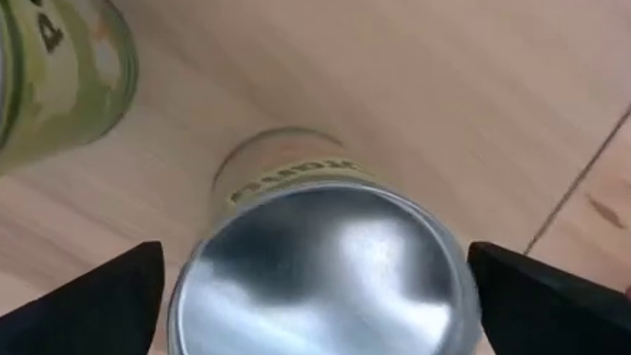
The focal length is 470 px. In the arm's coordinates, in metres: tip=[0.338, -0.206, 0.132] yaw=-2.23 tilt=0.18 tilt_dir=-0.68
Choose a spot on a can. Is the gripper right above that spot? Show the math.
Can: pixel (325, 311)
Going straight down, the gripper lands at: (324, 260)
Offset right in the image ≈ -0.001 m
Offset up in the image ≈ -0.007 m
Image right, in the arm's axes = (cos(yaw), sin(yaw)) = (cos(-2.23), sin(-2.23)) = (-0.612, -0.790)
Image up, in the arm's axes = (-sin(yaw), cos(yaw)) = (0.790, -0.612)
Move = offset right × image right + offset up × image up = -0.001 × (-0.612, -0.790) + (-0.007) × (0.790, -0.612) = (-0.005, 0.005) m
New position = tip + move = (0.338, -0.206) + (-0.005, 0.005) = (0.333, -0.201) m
Distance to move = √((-0.005)² + 0.005²) = 0.007 m
Lined up (within 0.02 m)? 0.007 < 0.02, so yes
